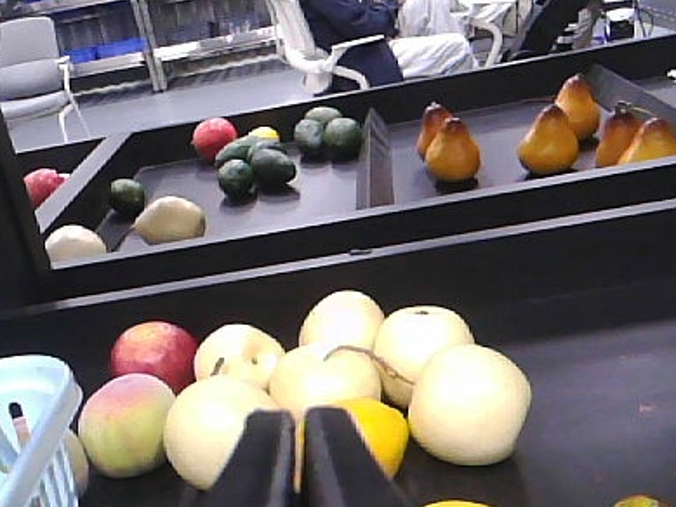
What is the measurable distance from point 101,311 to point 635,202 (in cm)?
55.2

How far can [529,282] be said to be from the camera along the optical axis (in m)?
0.819

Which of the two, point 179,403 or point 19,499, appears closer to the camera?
point 19,499

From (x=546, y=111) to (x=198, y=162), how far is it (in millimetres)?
664

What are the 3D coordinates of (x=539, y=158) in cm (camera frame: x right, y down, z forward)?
(26.3, -12.4, 114.4)

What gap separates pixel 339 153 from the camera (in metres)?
1.413

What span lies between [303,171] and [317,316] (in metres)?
0.706

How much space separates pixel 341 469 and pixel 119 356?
65.2 cm

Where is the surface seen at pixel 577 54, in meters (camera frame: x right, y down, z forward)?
(0.421, -0.351, 1.546)

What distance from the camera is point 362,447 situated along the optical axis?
102 mm

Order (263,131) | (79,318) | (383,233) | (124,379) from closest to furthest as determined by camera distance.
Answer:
1. (124,379)
2. (79,318)
3. (383,233)
4. (263,131)

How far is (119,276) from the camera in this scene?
919 millimetres

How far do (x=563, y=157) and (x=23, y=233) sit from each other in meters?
0.682

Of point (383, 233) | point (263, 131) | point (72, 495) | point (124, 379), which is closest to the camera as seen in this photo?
point (72, 495)

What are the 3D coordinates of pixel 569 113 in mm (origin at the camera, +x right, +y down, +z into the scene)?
(323, -196, 1229)

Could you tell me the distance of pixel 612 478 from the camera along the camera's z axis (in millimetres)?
562

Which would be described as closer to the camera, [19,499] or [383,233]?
[19,499]

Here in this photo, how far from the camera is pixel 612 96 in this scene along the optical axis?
4.640ft

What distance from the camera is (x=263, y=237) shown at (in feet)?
2.994

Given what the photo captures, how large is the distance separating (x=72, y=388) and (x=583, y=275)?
51.0cm

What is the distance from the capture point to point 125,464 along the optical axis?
633 millimetres

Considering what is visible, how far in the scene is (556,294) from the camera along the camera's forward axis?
82.3 cm

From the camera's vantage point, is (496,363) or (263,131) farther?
(263,131)
